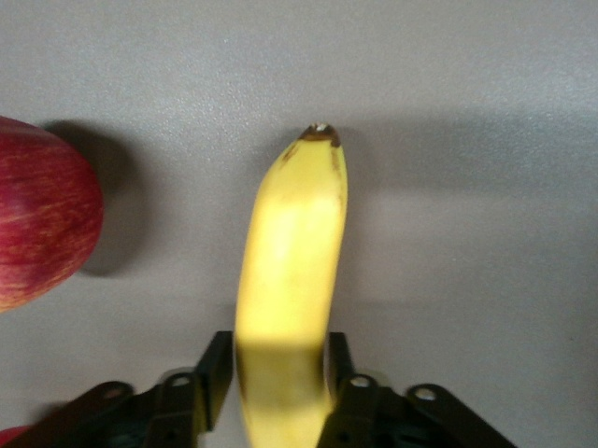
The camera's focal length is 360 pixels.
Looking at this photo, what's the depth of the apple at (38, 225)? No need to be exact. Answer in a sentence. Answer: The camera is 12 cm from the apple at (38, 225).
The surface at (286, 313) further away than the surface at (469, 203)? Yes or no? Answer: No.
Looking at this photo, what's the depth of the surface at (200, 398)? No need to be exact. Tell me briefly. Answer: Approximately 11 cm.
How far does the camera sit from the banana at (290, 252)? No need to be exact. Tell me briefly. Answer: 12 cm.
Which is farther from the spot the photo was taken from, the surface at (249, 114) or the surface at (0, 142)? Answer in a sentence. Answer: It's the surface at (249, 114).
